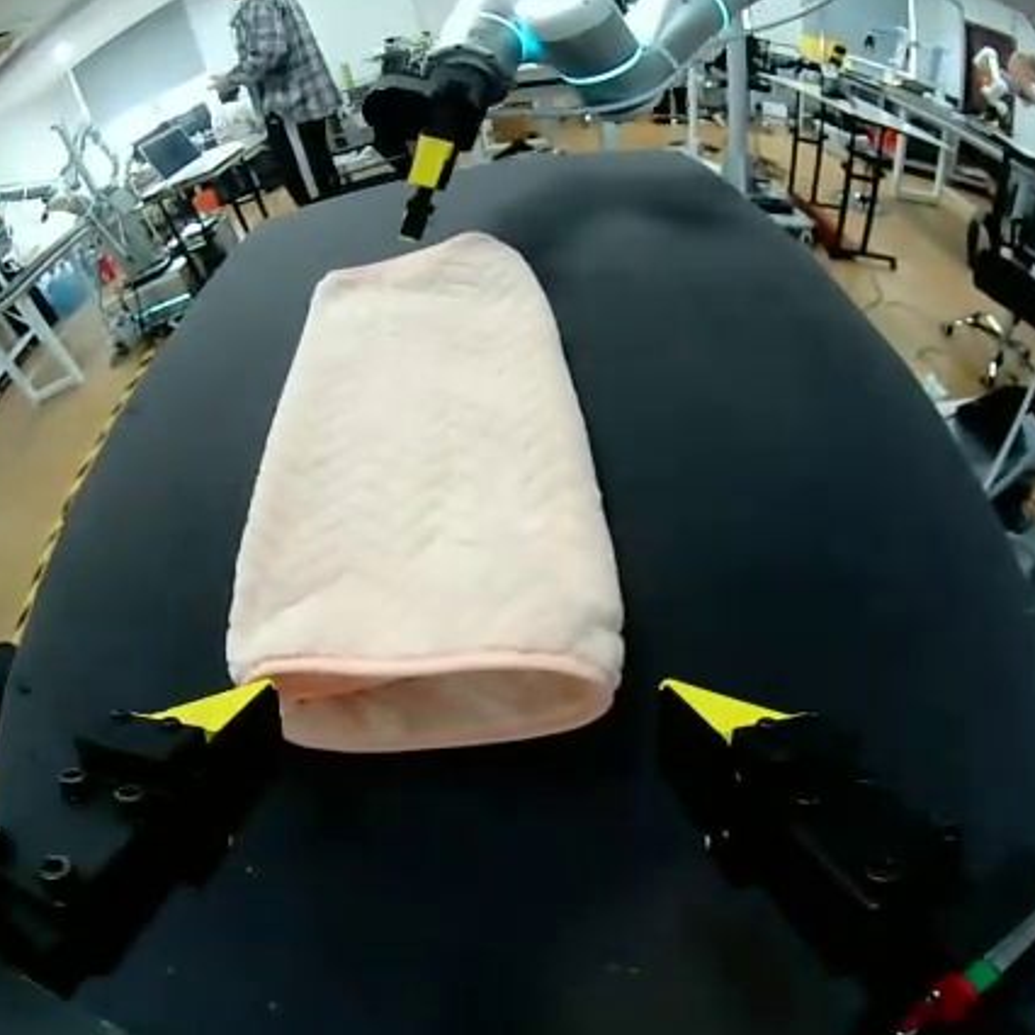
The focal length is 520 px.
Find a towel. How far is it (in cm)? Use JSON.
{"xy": [426, 603], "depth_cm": 19.0}
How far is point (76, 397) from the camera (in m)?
2.064
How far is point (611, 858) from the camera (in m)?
0.153
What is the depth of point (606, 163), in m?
0.560
